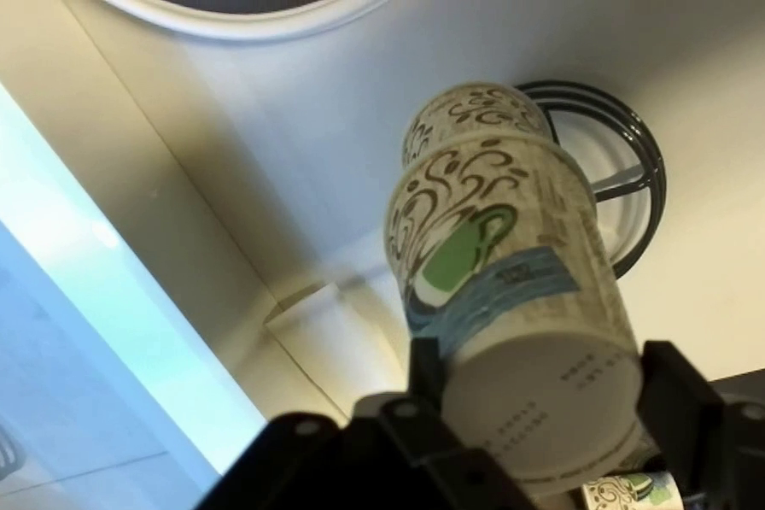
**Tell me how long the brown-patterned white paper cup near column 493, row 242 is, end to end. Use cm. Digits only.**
11.4

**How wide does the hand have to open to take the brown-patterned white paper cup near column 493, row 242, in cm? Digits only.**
5.2

